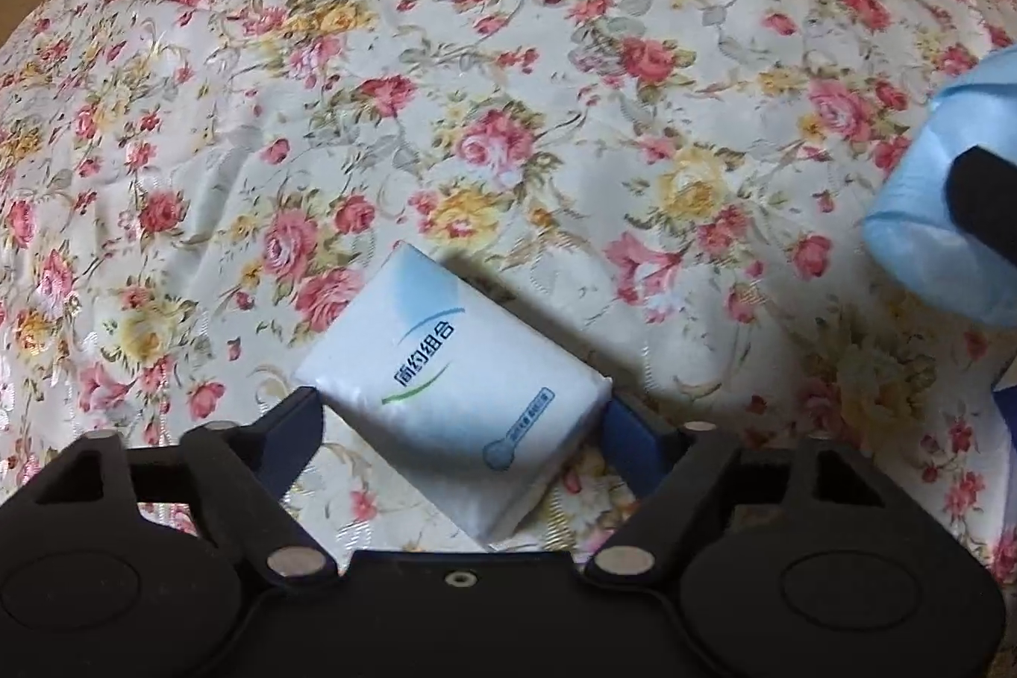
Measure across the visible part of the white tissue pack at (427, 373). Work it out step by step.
True size ≈ 6.8 cm
Endpoints: (343, 311), (557, 471)
Size in the image = √((557 - 343)² + (471 - 311)²) = 267 px
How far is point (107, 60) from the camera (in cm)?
26.6
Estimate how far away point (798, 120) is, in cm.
16.8
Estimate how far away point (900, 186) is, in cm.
9.8
